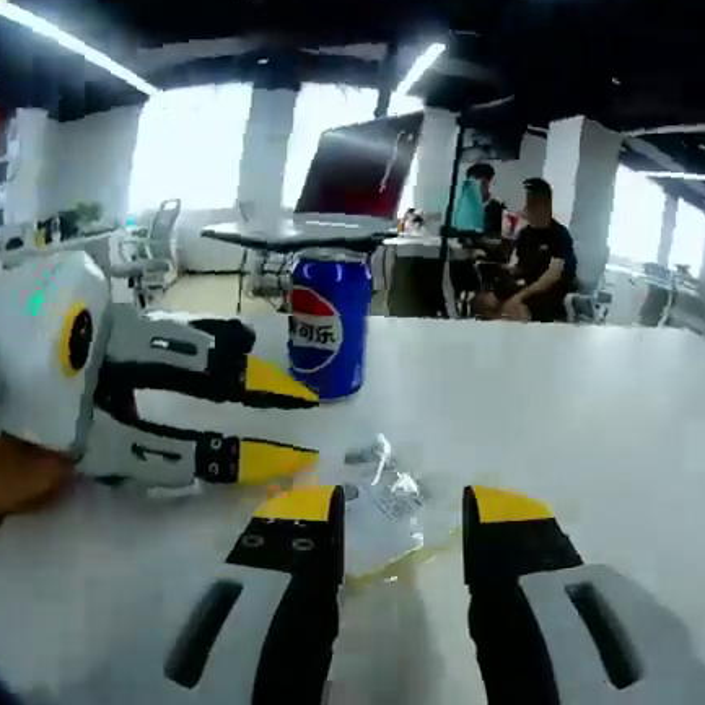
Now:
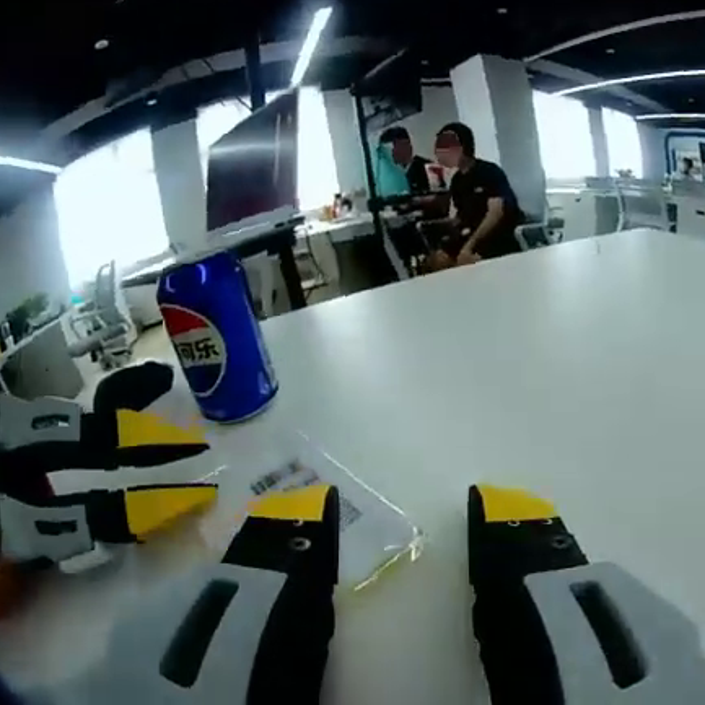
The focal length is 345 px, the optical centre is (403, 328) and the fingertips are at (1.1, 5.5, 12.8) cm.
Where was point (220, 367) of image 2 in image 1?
[332, 353]
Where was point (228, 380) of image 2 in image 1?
[333, 365]
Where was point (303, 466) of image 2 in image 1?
[380, 454]
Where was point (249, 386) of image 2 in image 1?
[346, 375]
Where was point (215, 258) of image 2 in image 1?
[355, 264]
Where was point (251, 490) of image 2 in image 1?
[343, 463]
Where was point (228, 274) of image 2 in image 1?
[360, 279]
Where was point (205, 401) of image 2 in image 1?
[305, 376]
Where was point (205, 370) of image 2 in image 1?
[317, 352]
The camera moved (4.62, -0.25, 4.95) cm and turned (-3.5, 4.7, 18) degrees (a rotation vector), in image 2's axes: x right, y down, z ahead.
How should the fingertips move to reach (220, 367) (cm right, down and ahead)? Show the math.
Match in image 1: (332, 353)
Lens distortion: too large to triangulate
Depth ≈ 19.1 cm
Right of the camera ≈ -11.3 cm
Down from the camera ≈ 2.4 cm
From the fingertips = (right, down, depth) − fingertips = (-11.3, 2.4, 19.1) − (1.1, 5.5, 12.8) = (-12.4, -3.1, 6.3) cm
Between the fingers? no
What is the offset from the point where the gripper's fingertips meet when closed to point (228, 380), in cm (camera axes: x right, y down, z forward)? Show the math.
Match in image 1: (333, 365)
Lens distortion: too large to triangulate
Depth ≈ 19.6 cm
Right of the camera ≈ -11.0 cm
Down from the camera ≈ 3.3 cm
From the fingertips = (right, down, depth) − fingertips = (-11.0, 3.3, 19.6) − (1.1, 5.5, 12.8) = (-12.1, -2.2, 6.8) cm
Between the fingers? no
